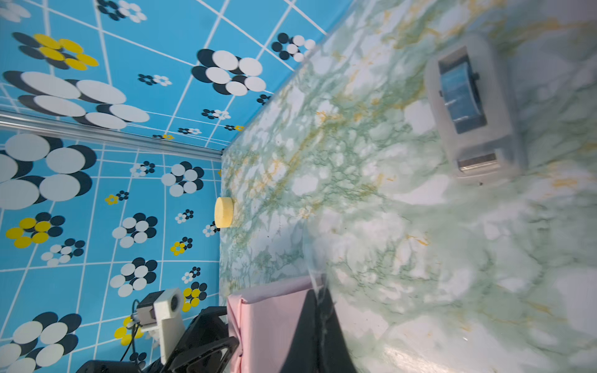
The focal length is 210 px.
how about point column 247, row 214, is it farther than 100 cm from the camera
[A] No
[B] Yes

A

